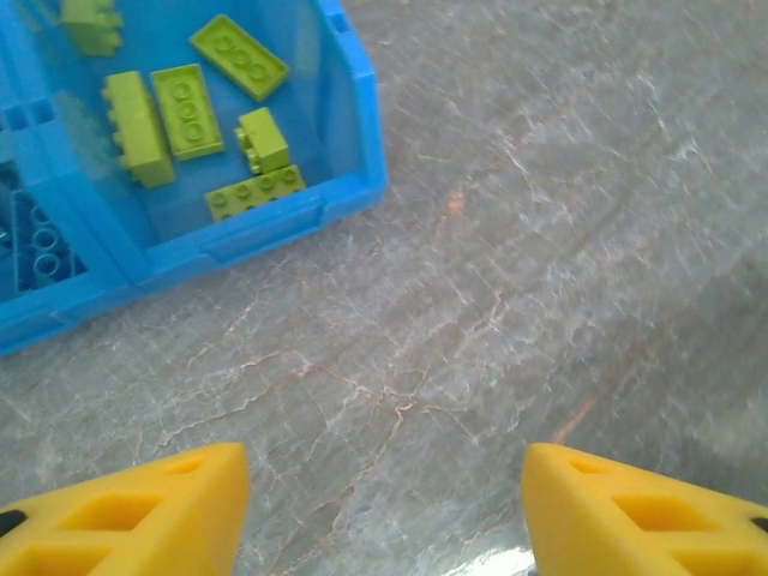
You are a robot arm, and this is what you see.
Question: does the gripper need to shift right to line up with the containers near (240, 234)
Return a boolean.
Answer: False

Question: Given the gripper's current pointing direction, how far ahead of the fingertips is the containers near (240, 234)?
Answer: Roughly 17.9cm.

